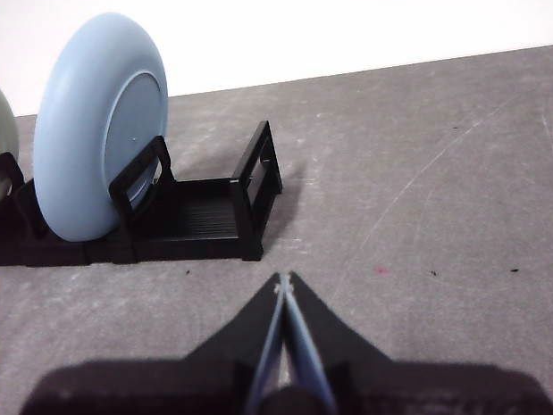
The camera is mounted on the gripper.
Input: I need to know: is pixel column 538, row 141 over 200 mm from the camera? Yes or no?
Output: yes
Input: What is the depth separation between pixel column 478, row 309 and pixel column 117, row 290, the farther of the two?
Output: about 85 mm
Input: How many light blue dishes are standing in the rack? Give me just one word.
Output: One
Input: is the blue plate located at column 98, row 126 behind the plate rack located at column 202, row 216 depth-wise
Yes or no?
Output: no
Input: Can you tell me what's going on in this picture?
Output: A gripper points out over a scuffed grey-brown surface, with a black rack holding a light blue dish upright on the left.
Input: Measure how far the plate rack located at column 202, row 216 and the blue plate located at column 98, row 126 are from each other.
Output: about 141 mm
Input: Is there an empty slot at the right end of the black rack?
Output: Yes, it's empty.
